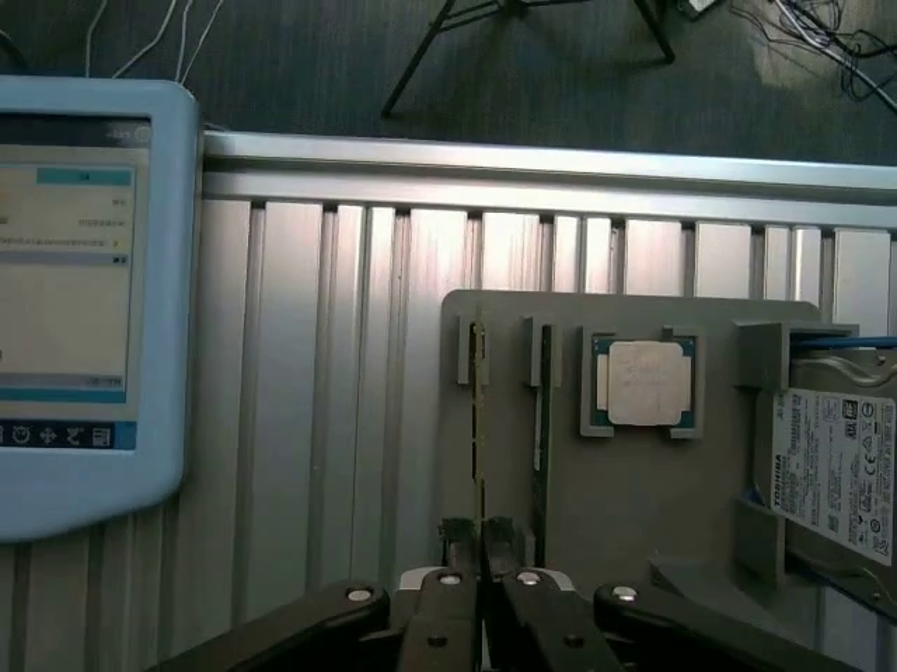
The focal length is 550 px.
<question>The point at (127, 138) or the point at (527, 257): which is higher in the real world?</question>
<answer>The point at (127, 138).</answer>
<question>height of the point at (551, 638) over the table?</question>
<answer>8.4 inches.</answer>
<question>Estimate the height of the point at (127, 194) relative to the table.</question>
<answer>1.4 inches.</answer>
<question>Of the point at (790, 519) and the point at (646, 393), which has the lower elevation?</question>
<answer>The point at (646, 393).</answer>
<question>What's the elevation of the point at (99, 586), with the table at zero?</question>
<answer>0.0 inches.</answer>
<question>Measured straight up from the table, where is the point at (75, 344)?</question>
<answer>1.4 inches.</answer>
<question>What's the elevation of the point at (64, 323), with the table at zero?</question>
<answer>1.4 inches.</answer>
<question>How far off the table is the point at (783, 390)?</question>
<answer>1.3 inches.</answer>
